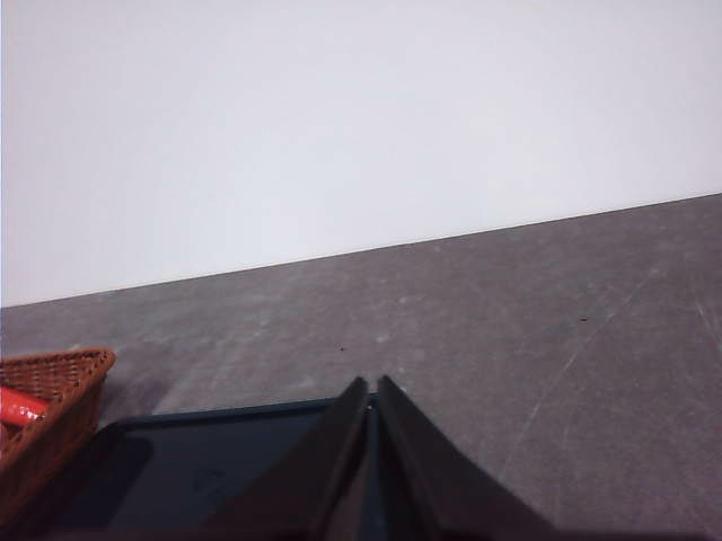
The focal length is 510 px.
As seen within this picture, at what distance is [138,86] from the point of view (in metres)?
0.728

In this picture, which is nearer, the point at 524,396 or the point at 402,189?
the point at 524,396

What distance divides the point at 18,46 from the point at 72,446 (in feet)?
2.028

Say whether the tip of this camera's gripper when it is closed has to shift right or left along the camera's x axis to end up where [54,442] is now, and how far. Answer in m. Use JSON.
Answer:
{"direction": "left", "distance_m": 0.235}

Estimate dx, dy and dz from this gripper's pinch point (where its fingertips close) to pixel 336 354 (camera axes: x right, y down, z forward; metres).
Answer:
(-0.033, 0.054, 0.372)

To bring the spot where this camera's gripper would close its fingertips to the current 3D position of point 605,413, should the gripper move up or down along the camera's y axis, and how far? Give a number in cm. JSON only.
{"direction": "down", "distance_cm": 6.8}

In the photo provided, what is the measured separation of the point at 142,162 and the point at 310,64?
0.982 ft

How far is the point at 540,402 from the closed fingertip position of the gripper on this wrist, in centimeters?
28.2

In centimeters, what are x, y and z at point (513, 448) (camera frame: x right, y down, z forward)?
(9.4, 11.7, 33.3)

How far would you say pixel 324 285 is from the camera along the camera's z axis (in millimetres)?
677

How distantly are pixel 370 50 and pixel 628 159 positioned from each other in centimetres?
37.3

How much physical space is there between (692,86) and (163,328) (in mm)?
735

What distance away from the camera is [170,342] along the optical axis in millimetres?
609

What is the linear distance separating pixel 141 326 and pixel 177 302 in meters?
0.069

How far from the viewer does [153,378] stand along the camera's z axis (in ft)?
1.742

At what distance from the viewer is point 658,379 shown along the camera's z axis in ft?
1.200

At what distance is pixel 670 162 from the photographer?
676 millimetres

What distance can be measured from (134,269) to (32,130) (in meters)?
0.255

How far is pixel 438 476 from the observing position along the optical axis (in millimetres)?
76

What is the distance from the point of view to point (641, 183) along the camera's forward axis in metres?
0.691

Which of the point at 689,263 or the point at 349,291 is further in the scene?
the point at 349,291

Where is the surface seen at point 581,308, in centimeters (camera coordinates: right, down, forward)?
(19.9, 3.7, 48.2)

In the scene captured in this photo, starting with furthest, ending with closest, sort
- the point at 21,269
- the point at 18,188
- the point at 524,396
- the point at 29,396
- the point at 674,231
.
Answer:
1. the point at 21,269
2. the point at 18,188
3. the point at 674,231
4. the point at 29,396
5. the point at 524,396

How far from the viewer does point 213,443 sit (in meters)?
0.396

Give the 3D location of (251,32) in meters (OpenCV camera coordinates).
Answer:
(-0.159, -0.316, 0.682)

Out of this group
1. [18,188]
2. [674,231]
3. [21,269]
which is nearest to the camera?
[674,231]

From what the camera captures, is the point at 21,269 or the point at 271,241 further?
the point at 21,269
